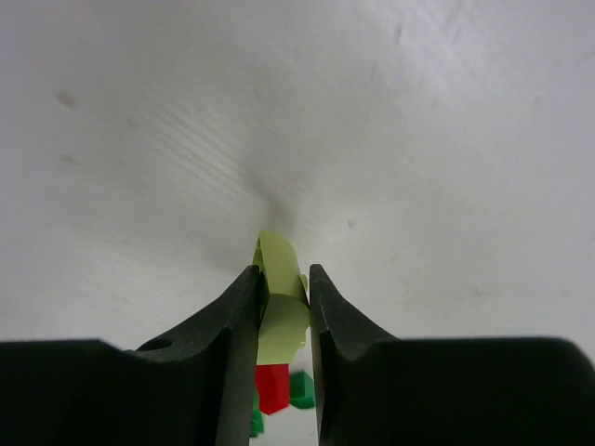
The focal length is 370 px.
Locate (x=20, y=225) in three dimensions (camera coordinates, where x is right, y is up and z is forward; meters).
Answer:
(-0.132, 0.000, 0.172)

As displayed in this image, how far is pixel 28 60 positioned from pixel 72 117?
0.022 m

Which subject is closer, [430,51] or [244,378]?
[244,378]

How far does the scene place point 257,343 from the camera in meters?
0.129

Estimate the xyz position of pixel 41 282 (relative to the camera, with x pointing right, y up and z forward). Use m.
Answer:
(-0.138, -0.031, 0.194)

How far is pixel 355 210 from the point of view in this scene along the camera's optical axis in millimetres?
172

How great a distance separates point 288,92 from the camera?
140 mm

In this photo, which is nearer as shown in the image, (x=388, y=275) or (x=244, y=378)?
(x=244, y=378)

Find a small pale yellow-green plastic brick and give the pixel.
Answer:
[279,311]

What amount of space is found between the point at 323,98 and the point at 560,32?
88 mm

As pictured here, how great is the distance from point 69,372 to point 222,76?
125 millimetres

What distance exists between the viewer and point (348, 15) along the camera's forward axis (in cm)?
12.6

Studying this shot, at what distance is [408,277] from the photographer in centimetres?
19.8

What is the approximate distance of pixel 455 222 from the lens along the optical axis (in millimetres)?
178

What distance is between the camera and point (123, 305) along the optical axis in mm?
205

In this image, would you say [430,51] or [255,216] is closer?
[430,51]

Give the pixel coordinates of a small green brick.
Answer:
(299, 388)

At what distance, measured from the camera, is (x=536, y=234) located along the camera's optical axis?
0.603 ft

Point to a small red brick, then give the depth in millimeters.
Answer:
[272, 386], 217 millimeters
